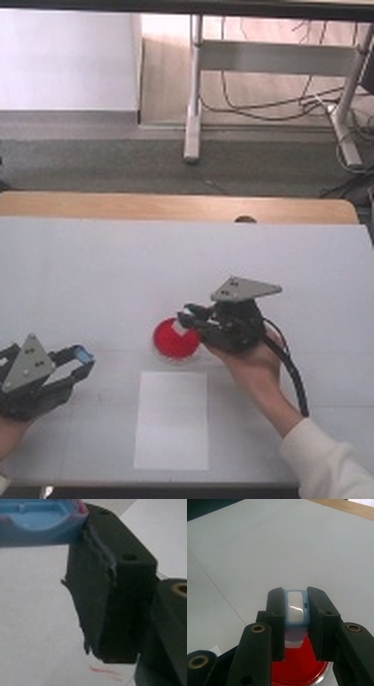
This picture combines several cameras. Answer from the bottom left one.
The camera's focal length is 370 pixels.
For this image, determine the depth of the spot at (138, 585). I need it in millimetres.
The camera is 86mm from the spot at (138, 585).
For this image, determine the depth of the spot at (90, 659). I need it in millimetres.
The camera is 168mm from the spot at (90, 659).
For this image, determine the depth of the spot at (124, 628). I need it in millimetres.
The camera is 91mm from the spot at (124, 628).
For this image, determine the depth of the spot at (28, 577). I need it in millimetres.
The camera is 189mm from the spot at (28, 577).
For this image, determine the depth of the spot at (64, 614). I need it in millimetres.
The camera is 179mm from the spot at (64, 614).
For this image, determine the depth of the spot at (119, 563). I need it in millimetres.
The camera is 83mm from the spot at (119, 563).
